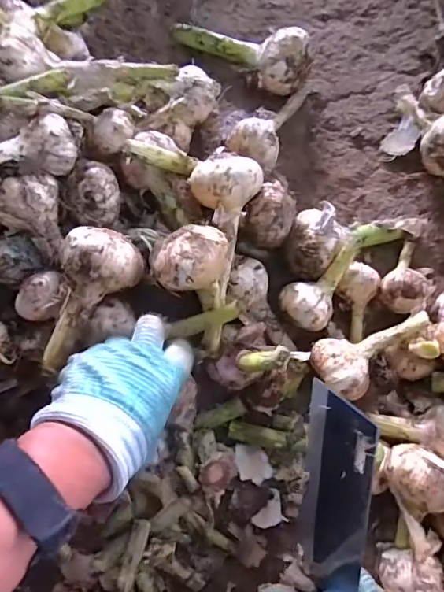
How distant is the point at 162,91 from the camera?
0.427 m

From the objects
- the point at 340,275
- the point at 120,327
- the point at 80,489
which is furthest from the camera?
the point at 340,275

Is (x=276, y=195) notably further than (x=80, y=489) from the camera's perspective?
Yes

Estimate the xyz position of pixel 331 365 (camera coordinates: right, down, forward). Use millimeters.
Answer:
(90, 57, 360)

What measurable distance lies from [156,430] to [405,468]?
19.0 centimetres

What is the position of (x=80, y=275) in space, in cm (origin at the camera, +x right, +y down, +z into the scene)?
(-10.9, -1.6, 33.7)

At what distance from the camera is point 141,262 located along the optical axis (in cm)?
35.8

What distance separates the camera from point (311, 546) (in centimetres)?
27.8

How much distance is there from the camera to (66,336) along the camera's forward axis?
0.346m

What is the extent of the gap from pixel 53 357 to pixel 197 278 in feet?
0.420

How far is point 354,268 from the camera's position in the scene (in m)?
0.401

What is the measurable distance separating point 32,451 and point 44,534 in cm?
5.1

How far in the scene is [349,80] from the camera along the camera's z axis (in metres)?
0.495

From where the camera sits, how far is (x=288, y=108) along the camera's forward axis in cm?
46.1

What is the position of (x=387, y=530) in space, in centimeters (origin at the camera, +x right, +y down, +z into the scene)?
(13.9, 19.6, 36.7)

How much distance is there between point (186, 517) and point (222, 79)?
0.461 m

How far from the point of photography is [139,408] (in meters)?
0.284

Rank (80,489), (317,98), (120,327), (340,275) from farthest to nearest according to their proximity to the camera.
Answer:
1. (317,98)
2. (340,275)
3. (120,327)
4. (80,489)

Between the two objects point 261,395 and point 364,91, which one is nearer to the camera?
point 261,395

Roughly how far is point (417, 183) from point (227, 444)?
32.9cm

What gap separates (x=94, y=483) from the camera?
25.5 centimetres

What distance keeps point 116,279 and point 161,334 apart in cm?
5.8

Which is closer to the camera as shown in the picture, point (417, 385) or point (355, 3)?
point (417, 385)
